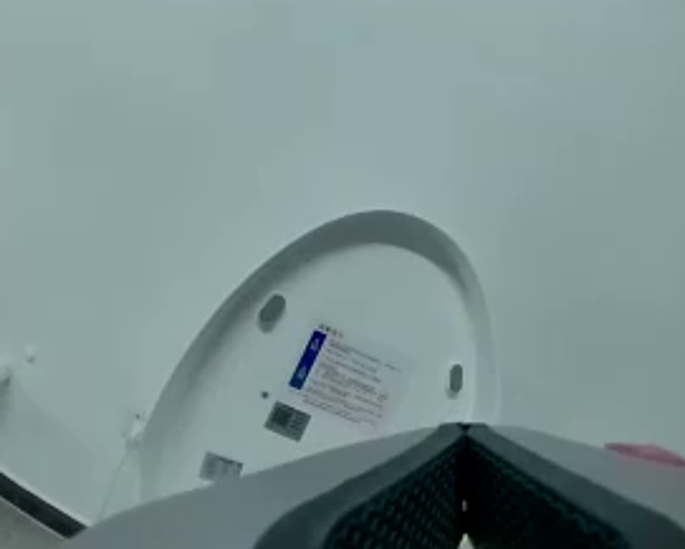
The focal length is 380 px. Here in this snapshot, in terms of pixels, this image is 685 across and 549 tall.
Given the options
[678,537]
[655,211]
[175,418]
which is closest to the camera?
[678,537]

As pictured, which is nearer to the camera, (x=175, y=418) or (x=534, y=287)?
(x=175, y=418)

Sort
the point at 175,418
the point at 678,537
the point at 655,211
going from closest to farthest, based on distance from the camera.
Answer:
the point at 678,537 < the point at 175,418 < the point at 655,211

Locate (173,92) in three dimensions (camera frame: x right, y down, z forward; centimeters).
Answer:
(-31.2, -31.0, 64.1)

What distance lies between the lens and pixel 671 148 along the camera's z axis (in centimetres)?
58.5

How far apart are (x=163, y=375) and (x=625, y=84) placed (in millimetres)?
1072

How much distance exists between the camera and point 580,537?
5.6cm

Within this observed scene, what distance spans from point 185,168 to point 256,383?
1.280ft

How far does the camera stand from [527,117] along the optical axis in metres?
0.604

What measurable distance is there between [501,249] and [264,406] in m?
0.462

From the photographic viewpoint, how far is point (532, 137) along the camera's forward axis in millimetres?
608

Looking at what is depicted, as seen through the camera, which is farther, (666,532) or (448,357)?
(448,357)

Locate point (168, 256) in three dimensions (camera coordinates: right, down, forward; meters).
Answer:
(-0.307, -0.028, 0.680)

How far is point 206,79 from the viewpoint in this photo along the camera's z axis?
635mm

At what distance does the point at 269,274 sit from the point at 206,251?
9.86 inches

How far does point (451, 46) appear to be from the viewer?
1.963ft

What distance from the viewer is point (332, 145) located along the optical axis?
63.6 cm

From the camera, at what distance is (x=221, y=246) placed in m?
0.671

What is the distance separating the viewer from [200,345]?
46.8 centimetres

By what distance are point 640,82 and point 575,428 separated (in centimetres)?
76.7

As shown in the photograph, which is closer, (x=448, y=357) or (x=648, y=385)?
(x=448, y=357)

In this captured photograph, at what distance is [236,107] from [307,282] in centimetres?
35.2

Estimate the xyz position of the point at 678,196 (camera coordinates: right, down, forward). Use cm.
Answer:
(70.8, -16.4, 59.7)
